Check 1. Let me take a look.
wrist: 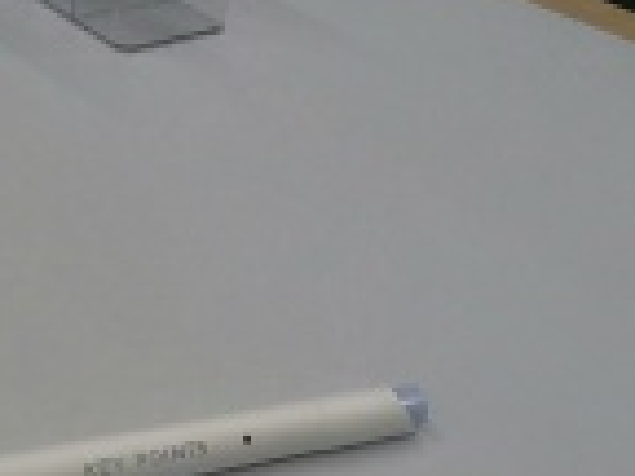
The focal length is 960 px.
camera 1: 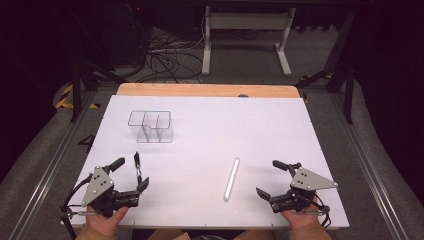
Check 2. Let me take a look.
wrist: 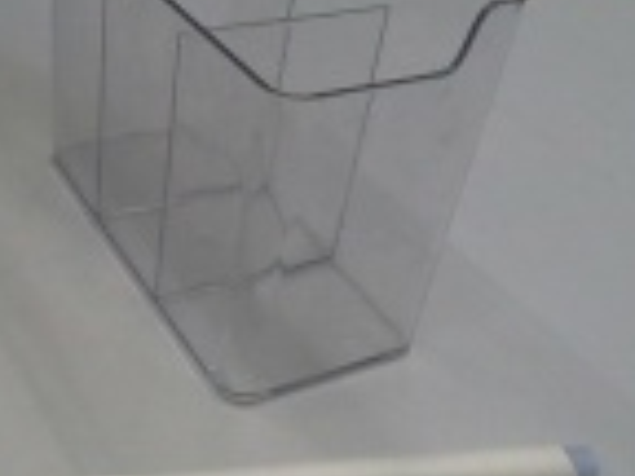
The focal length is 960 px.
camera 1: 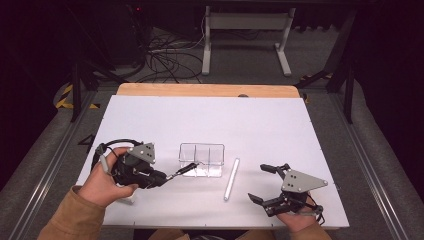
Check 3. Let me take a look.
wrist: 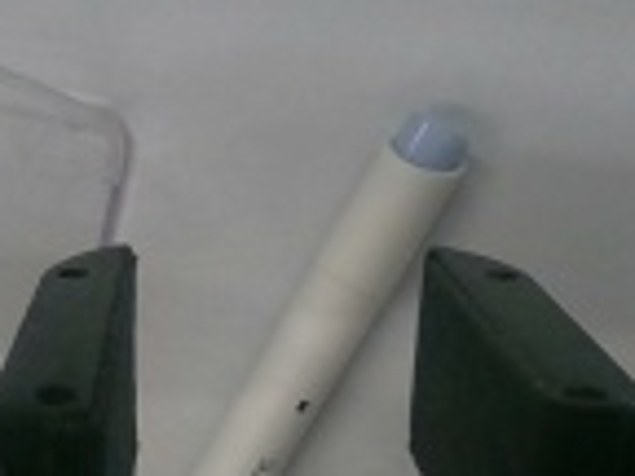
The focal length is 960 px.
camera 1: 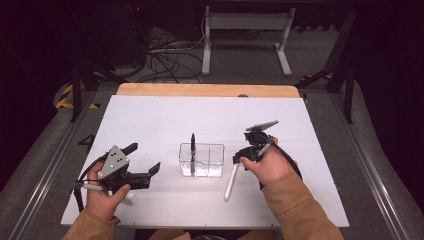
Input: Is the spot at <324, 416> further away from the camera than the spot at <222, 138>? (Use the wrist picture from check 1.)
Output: nope
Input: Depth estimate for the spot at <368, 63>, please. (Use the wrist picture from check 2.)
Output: about 9.8 in
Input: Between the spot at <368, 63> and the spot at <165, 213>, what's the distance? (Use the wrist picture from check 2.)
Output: about 2.5 in
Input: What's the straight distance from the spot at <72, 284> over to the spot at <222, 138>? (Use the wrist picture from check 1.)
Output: about 4.2 in
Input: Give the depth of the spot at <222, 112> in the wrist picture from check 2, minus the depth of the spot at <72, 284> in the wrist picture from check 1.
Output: -2.6 in
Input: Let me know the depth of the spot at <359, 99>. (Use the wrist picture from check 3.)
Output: about 6.2 in
